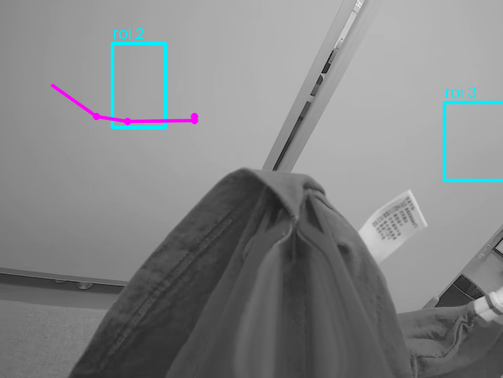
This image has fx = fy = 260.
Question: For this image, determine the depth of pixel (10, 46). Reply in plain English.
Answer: The picture puts pixel (10, 46) at a depth of 0.472 meters.

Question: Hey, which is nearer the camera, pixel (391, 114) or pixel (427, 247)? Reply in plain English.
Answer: Comparing pixel (391, 114) with pixel (427, 247), the nearer to the camera is pixel (391, 114).

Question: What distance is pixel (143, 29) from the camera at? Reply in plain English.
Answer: The estimated depth of pixel (143, 29) from the camera is 0.490 meters.

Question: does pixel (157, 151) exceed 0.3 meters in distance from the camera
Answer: yes

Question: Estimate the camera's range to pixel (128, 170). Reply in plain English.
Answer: Pixel (128, 170) appears at a camera distance of 0.631 meters.

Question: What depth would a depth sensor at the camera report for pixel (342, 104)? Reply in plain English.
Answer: The estimated depth of pixel (342, 104) from the camera is 0.625 meters.

